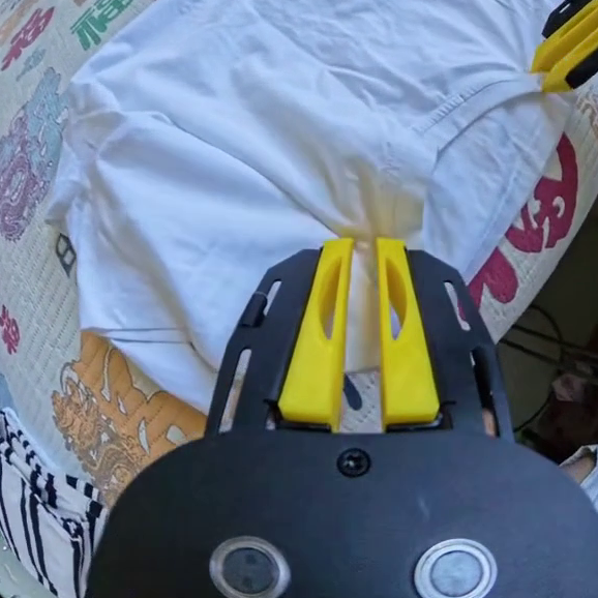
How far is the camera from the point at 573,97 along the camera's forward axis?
0.362ft

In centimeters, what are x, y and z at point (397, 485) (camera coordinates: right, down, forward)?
(1.6, 3.6, 4.8)

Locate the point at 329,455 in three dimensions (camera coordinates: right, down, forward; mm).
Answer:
(5, 31, 55)

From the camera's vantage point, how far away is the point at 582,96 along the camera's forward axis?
10.9cm

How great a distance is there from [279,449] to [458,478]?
3.5 cm

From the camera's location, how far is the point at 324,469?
0.175ft

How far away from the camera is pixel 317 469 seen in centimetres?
5.4

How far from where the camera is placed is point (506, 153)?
0.123m

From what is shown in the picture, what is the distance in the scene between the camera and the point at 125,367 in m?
0.159

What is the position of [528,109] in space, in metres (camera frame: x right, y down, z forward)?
(0.143, -0.117, 0.118)

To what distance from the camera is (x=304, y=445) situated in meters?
0.057

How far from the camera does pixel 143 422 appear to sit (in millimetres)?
161

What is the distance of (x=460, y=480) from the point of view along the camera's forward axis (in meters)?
0.045
